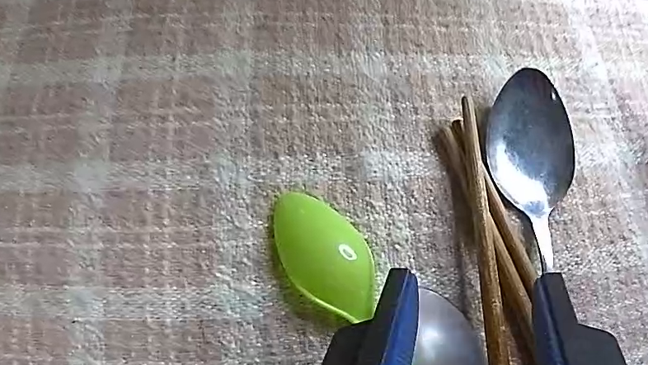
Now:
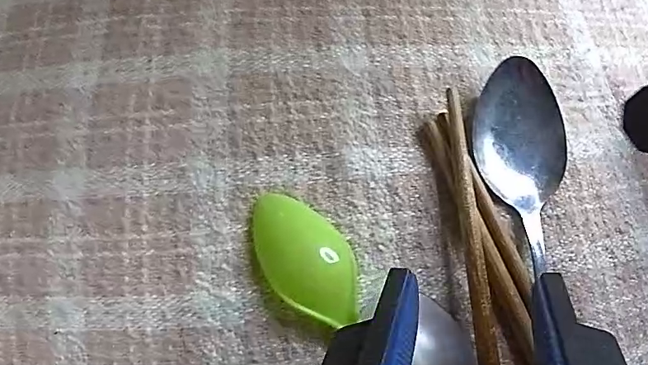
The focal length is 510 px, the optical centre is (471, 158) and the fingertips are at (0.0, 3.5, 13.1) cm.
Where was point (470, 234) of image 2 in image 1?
[482, 236]
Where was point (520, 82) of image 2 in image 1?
[532, 93]
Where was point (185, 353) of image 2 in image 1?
[204, 345]
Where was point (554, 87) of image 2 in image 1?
[563, 99]
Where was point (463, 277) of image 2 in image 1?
[475, 278]
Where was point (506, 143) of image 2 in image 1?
[517, 150]
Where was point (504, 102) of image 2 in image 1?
[516, 111]
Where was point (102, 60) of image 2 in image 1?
[126, 56]
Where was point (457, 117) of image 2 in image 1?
[471, 124]
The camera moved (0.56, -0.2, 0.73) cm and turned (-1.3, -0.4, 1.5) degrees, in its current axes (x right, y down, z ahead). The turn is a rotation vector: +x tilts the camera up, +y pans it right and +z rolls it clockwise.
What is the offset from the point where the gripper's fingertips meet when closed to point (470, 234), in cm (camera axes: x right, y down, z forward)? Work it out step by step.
Match in image 1: (482, 236)
Lens distortion: small
Without the rotation = (482, 236) rotated by (1.3, 0.4, -1.5) degrees = (487, 224)
Parallax in x = 487 − 470 = 17 px
Pixels from centre = 487 − 471 = 16 px
Depth = (focal length × move right − pixels from centre × move ahead) ÷ parallax = (510 × 0.56 − 16 × 0.73) ÷ 17 = (285.6 − 11.68) ÷ 17 = 273.92 ÷ 17 = 16.1 cm
Right of the camera = (x − centre x) × depth ÷ focal length = (470 − 471) × 16.1 ÷ 510 = 0.0 cm
Down from the camera = (y − centre y) × depth ÷ focal length = (234 − 158) × 16.1 ÷ 510 = 2.4 cm
Offset = (right, down, depth) − fingertips = (0.0, 2.4, 16.1) − (0.0, 3.5, 13.1) = (0.0, -1.1, 3.0) cm
Between the fingers? no
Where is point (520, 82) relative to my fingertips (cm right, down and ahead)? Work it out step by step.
Match in image 1: (532, 93)
Lens distortion: small
Without the rotation = (532, 93) rotated by (1.3, 0.4, -1.5) degrees = (534, 80)
Parallax in x = 534 − 520 = 14 px
Pixels from centre = 534 − 471 = 63 px
Depth = (focal length × move right − pixels from centre × move ahead) ÷ parallax = (510 × 0.56 − 63 × 0.73) ÷ 14 = (285.6 − 45.99) ÷ 14 = 239.61 ÷ 14 = 17.1 cm
Right of the camera = (x − centre x) × depth ÷ focal length = (520 − 471) × 17.1 ÷ 510 = 1.6 cm
Down from the camera = (y − centre y) × depth ÷ focal length = (82 − 158) × 17.1 ÷ 510 = -2.5 cm
Offset = (right, down, depth) − fingertips = (1.6, -2.5, 17.1) − (0.0, 3.5, 13.1) = (1.6, -6.0, 4.0) cm
Between the fingers? no
